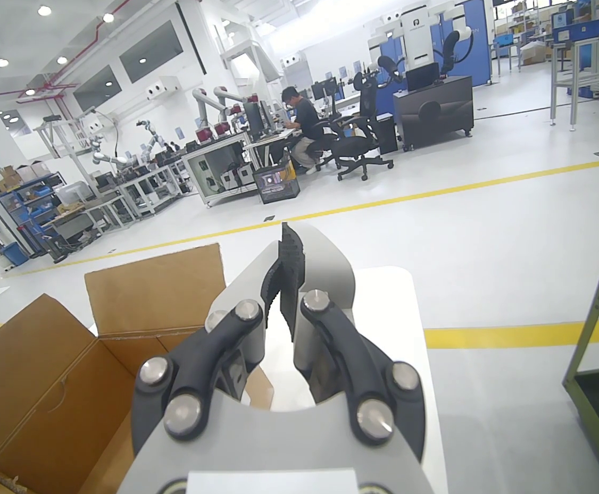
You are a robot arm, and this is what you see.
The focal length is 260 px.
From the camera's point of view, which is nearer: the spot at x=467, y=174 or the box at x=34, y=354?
Looks like the box at x=34, y=354.
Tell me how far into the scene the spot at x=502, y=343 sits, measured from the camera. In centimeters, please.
The depth is 100.4 centimeters.
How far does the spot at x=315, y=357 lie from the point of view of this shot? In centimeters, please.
8.7 centimeters.
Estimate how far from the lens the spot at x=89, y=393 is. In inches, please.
It's 16.2 inches away.
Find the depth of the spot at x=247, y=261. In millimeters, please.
That's 2173 millimeters.
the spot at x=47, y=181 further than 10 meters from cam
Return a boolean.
false
